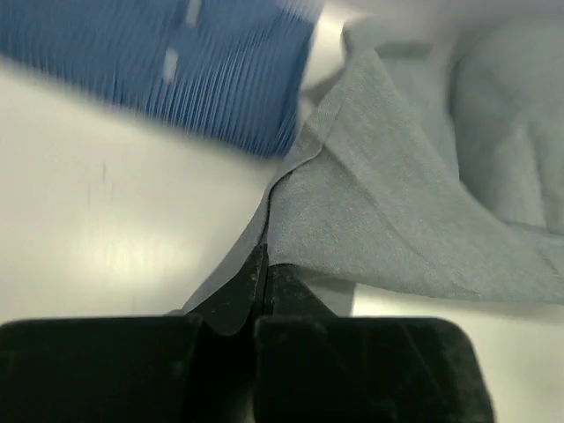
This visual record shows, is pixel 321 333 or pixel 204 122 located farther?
pixel 204 122

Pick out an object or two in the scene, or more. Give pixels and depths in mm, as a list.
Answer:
- dark blue shirt (176, 62): 369 mm

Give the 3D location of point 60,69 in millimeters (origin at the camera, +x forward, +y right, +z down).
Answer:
(332, -218, -143)

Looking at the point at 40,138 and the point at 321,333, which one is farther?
the point at 40,138

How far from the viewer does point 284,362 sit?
0.032 meters

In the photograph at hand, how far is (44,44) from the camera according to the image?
13.03 inches

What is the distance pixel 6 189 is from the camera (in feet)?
1.050

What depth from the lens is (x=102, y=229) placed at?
1.108ft

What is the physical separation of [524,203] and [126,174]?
15.44 inches

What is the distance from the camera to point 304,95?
448 mm

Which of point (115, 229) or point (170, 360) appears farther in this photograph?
point (115, 229)

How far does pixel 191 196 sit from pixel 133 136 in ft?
0.293

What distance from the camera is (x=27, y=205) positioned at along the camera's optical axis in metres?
0.322

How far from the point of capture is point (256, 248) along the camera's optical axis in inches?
5.51

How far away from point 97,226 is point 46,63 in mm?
163

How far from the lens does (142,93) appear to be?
0.351 meters

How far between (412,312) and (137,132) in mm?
373

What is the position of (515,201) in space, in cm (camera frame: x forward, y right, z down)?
(32.1, 21.7, -1.4)
